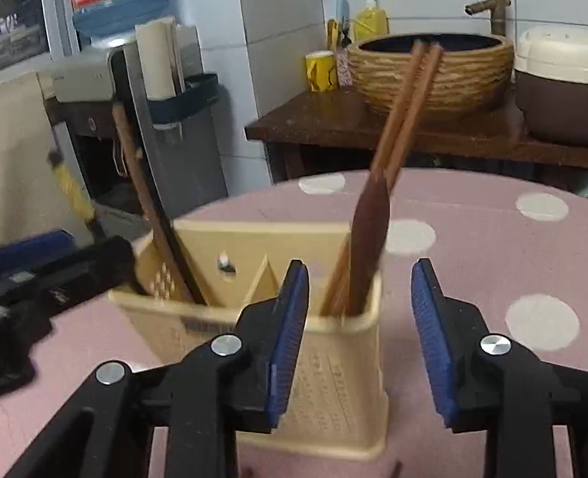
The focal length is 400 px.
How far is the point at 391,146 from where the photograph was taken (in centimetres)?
19.2

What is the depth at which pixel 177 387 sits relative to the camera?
0.07 m

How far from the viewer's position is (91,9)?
72.7cm

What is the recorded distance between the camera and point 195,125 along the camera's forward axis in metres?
0.99

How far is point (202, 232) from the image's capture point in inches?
9.54

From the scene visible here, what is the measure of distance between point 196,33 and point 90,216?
892mm

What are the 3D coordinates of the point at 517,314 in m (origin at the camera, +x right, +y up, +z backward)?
(0.202, -0.077, -0.319)

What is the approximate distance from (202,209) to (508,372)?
0.56 m

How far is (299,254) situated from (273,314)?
13.1 cm

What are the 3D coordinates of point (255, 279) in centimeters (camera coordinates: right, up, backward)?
(-2.4, -2.4, -23.7)

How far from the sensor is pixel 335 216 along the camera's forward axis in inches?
20.22

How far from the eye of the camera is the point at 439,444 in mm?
243

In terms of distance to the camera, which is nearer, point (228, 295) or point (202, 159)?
point (228, 295)

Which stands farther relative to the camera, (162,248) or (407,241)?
(407,241)

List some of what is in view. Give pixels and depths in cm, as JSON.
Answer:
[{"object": "wooden-handled spoon", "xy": [369, 238], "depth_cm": 16.8}, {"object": "cream plastic utensil holder", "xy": [334, 372], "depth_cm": 18.3}, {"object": "round table", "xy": [583, 270], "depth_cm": 33.2}]

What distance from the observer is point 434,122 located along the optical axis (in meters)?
0.73

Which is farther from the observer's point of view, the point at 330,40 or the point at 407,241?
the point at 330,40

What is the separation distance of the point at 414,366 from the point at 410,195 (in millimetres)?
283
